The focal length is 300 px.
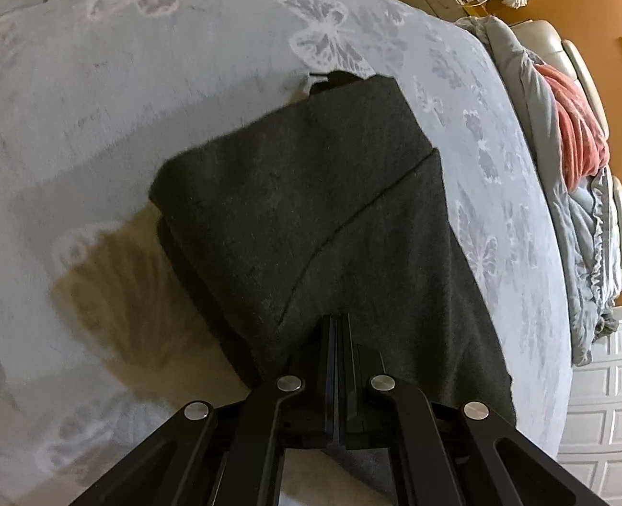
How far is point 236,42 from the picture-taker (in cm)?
14.1

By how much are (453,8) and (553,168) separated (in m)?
1.051

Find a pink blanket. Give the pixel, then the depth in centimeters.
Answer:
(577, 119), 72.5 centimeters

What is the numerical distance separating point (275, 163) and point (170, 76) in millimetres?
75

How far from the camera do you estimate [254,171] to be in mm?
113

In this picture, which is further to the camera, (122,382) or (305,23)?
(305,23)

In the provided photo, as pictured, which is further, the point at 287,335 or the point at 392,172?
the point at 392,172

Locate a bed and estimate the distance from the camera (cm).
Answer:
(97,129), 9.4 cm

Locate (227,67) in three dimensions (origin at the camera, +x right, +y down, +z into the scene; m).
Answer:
(-0.048, -0.100, 0.136)

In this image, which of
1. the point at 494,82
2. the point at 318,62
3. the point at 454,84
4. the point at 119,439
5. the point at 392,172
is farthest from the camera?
the point at 494,82

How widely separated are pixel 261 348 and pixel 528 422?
0.592 metres

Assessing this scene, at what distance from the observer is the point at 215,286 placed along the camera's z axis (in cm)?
10.2

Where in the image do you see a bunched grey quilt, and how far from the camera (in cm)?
[577,225], 93.5 cm

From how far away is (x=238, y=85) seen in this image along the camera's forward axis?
139 mm

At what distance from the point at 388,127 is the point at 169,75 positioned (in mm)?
124

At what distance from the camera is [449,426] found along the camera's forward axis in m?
0.065

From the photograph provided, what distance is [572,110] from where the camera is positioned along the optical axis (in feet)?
2.398

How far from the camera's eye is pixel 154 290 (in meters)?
0.104

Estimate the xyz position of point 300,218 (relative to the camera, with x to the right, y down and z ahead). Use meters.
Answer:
(-0.004, -0.014, 0.124)

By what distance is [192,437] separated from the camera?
0.058 m
